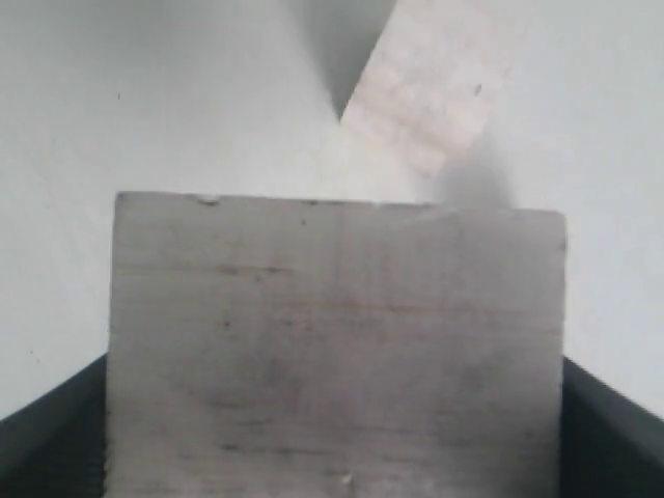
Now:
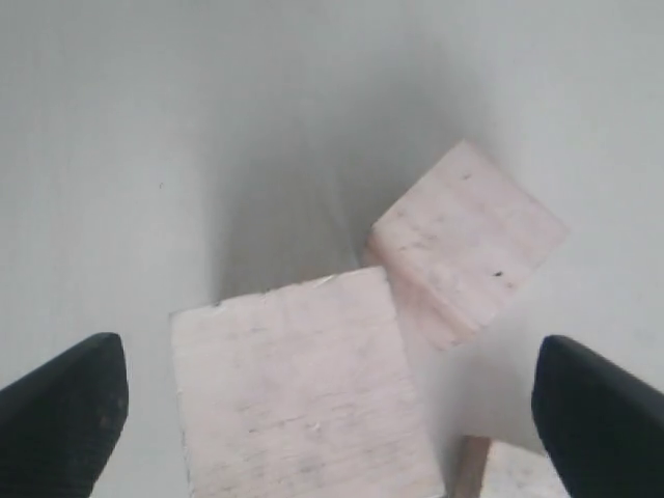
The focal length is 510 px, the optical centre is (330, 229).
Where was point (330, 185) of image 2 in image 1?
[284, 48]
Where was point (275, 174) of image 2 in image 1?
[226, 50]
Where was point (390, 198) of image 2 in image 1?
[346, 47]
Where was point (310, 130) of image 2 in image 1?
out of view
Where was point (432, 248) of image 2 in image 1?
[418, 82]
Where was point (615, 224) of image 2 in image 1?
[545, 21]
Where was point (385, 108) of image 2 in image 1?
out of view
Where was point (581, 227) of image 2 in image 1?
[518, 31]
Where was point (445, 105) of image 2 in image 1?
out of view
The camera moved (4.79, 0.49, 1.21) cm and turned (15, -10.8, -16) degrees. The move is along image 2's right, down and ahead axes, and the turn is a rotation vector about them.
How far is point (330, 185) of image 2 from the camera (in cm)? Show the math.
Match in image 1: (284, 48)
Lens distortion: small
With the camera's turn undone = (284, 48) rotated by (-15, 10.8, 16) degrees = (411, 194)
Parallax in x = 411 - 330 = 81 px
Pixels from centre = 411 - 330 = 81 px
Depth = (focal length * move right - pixels from centre * move ahead) / parallax = (510 * 4.79 - 81 * 1.21) / 81 = (2442.9 - 98.01) / 81 = 2344.89 / 81 = 28.9 cm
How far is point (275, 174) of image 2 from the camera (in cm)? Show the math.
Match in image 1: (226, 50)
Lens distortion: small
With the camera's turn undone = (226, 50) rotated by (-15, 10.8, 16) degrees = (358, 183)
Parallax in x = 358 - 275 = 83 px
Pixels from centre = 358 - 330 = 28 px
Depth = (focal length * move right - pixels from centre * move ahead) / parallax = (510 * 4.79 - 28 * 1.21) / 83 = (2442.9 - 33.88) / 83 = 2409.02 / 83 = 29.0 cm
